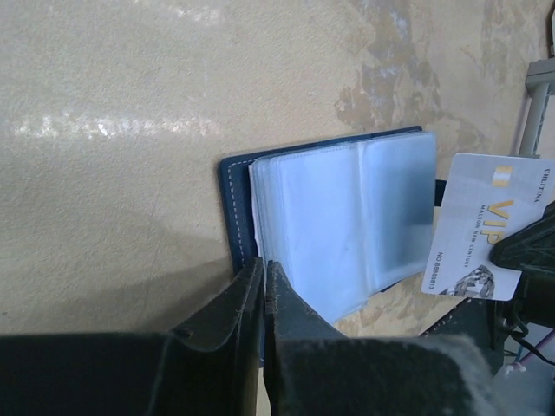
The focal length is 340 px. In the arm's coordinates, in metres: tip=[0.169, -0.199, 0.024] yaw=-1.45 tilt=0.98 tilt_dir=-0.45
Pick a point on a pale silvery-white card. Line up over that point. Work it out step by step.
Pale silvery-white card: pixel (496, 195)
Going straight down, the gripper lands at: (246, 261)
Offset right in the picture ≈ 0.119 m
Offset up in the picture ≈ 0.031 m
Picture right, in the arm's axes = (cos(yaw), sin(yaw)) = (cos(-1.45), sin(-1.45)) = (0.121, -0.993)
Picture up, in the arm's axes = (-sin(yaw), cos(yaw)) = (0.993, 0.121)
Move = offset right × picture right + offset up × picture up = 0.119 × (0.121, -0.993) + 0.031 × (0.993, 0.121) = (0.045, -0.114) m
Goal = tip + move = (0.169, -0.199) + (0.045, -0.114) = (0.214, -0.313) m
Length of the move = √(0.045² + (-0.114)²) = 0.123 m
Lined up before moving (within 0.02 m)? 0.123 ≥ 0.02, so no
